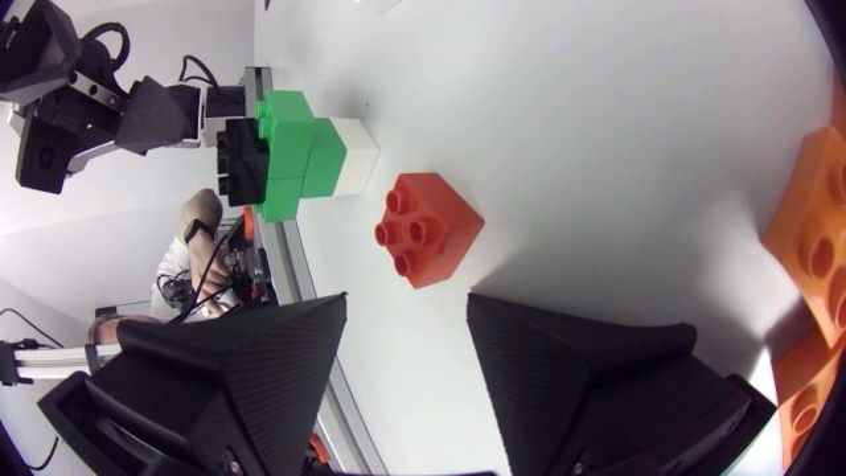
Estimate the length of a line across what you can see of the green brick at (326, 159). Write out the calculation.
Actual size ≈ 3.7 cm
Endpoints: (319, 196), (333, 127)
Apparent size = √((333 - 319)² + (196 - 127)²) = 70 px
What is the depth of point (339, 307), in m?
0.11
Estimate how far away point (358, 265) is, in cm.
18.8
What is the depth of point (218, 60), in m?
0.96
